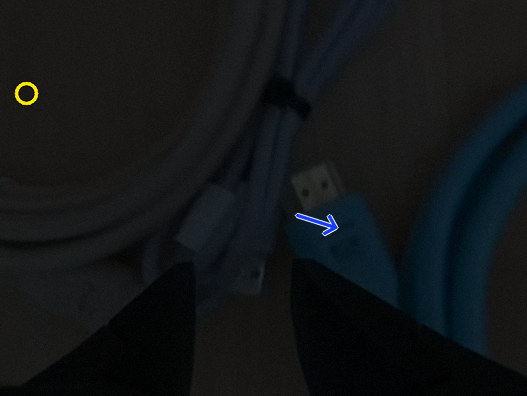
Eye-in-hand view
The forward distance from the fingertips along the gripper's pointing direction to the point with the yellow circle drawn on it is 2.0 inches.
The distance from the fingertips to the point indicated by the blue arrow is 1.0 inches.
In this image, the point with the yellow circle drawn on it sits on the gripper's left.
